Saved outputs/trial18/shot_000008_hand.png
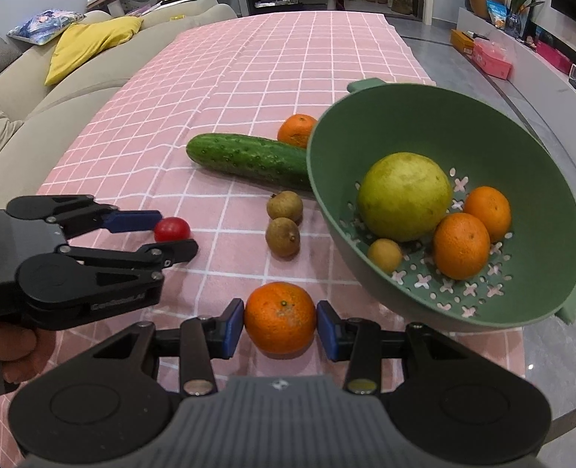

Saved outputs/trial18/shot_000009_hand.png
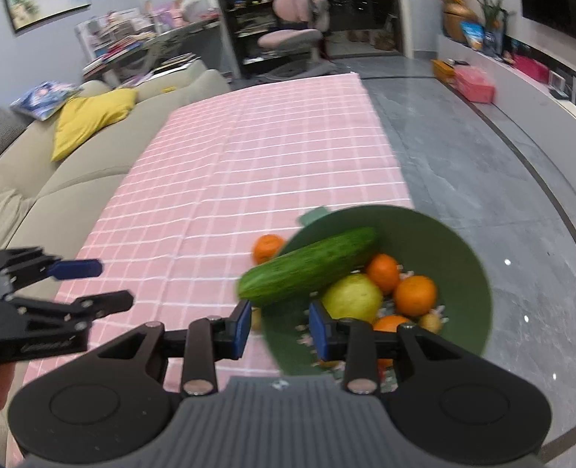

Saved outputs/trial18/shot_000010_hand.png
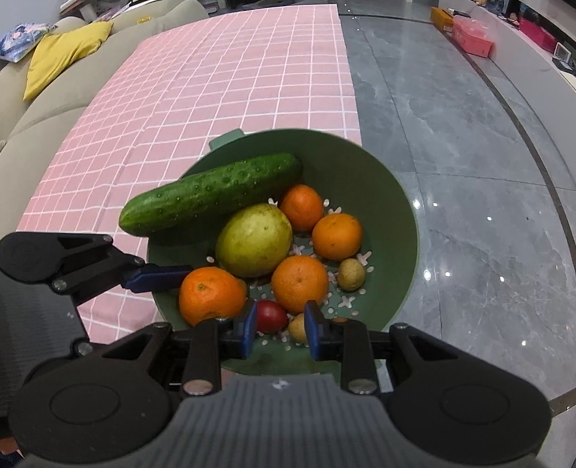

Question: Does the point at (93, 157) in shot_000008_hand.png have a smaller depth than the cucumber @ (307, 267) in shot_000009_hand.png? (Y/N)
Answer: N

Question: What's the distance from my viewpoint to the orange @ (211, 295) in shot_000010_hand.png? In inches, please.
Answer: 6.8

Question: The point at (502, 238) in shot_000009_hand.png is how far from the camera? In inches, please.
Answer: 28.8

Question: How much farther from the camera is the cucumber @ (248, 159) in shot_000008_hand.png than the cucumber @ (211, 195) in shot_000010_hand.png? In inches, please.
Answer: 1.3

